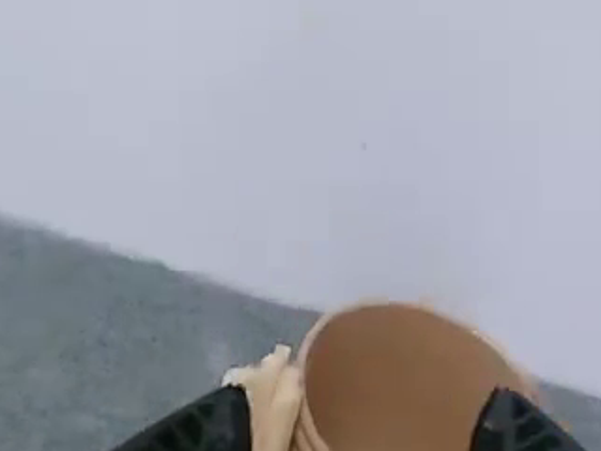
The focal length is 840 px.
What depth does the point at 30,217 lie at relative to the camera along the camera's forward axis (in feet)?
1.62

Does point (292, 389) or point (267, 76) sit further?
point (267, 76)

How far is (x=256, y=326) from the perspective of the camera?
1.599ft

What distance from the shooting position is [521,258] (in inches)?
19.52

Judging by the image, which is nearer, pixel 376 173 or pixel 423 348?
pixel 423 348

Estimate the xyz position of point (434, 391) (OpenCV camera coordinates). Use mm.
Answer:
(43, 53, 269)

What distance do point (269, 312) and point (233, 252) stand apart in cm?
4.3

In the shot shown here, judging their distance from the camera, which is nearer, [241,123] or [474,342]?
[474,342]

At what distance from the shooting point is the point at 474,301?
1.705ft

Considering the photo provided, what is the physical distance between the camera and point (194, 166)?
0.47 metres

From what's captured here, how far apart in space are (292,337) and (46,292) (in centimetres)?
13.9

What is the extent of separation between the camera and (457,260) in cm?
50.1

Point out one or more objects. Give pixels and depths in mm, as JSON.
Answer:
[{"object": "paper cups", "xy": [393, 419], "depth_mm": 277}, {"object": "pale wall", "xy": [299, 15], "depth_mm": 417}]

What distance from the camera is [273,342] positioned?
483mm

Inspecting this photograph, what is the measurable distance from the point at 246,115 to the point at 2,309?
16.0 centimetres

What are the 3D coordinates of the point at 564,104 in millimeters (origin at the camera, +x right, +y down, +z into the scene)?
(136, -62, 434)

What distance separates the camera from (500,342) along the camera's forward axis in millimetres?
538

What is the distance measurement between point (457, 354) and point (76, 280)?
10.52 inches
